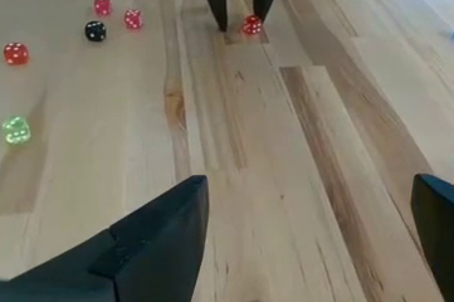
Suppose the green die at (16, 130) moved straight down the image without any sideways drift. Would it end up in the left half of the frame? yes
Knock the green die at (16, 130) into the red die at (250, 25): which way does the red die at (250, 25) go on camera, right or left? right
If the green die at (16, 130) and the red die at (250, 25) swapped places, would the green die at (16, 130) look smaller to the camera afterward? yes
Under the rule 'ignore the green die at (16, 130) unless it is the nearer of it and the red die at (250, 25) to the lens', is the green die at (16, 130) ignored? no
